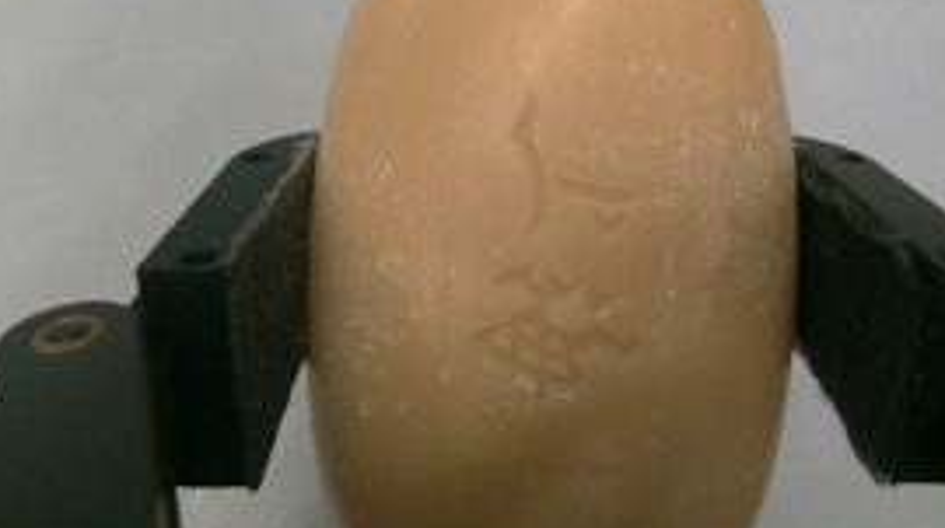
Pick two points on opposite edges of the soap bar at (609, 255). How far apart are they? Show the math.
Physical span ≈ 5.8 cm
Edge pixels: (313, 255), (792, 255)
Span in pixels = 792 - 313 = 479 px
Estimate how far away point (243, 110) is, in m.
0.15
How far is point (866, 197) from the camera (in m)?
0.09
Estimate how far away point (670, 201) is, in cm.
8.3
